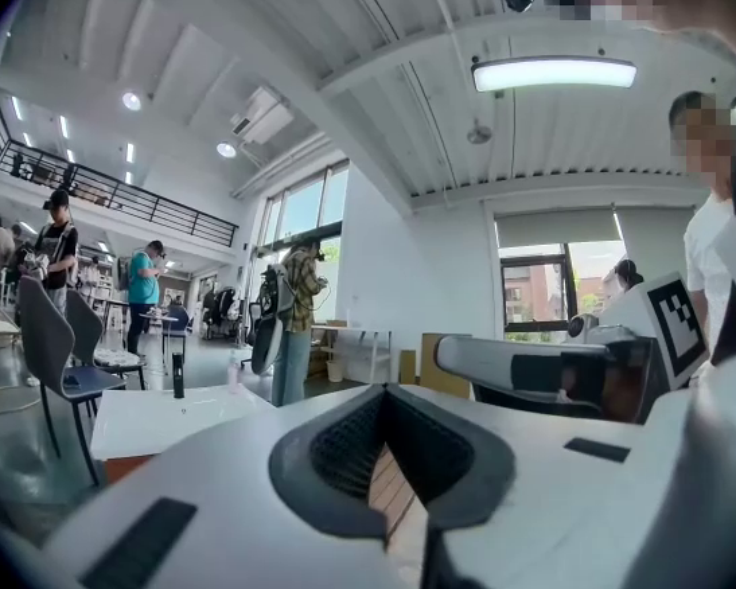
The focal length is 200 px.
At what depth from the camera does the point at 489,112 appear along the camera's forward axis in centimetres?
114.7

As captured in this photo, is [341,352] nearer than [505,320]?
No

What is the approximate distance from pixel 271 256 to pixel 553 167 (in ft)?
18.185

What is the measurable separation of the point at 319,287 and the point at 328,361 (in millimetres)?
1511

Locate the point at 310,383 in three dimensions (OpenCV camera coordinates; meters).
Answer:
(-0.708, 1.093, 2.336)

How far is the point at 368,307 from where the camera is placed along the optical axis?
2.858m

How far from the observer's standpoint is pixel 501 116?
1.144 m

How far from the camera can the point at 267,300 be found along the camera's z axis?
149.4 cm

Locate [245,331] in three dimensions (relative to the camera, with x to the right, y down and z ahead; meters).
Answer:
(-2.756, 0.851, 4.193)

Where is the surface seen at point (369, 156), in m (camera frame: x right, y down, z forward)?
(0.000, -1.268, 1.632)

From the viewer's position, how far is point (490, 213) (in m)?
2.142

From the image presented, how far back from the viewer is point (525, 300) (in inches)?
81.19

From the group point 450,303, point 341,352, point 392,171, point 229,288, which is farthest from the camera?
point 229,288

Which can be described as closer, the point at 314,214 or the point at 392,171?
the point at 392,171

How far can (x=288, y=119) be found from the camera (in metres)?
3.367

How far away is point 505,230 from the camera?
7.085 ft

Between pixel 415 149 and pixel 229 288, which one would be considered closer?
pixel 415 149

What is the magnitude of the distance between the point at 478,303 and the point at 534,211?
141.7cm

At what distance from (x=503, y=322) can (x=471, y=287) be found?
0.548m

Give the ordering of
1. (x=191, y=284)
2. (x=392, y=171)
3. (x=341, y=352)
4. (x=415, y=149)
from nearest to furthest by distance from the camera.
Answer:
(x=415, y=149)
(x=392, y=171)
(x=341, y=352)
(x=191, y=284)

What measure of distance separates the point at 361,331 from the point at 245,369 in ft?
5.940

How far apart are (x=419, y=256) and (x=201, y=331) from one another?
5.769 m

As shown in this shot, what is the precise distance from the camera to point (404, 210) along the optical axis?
256.3 cm
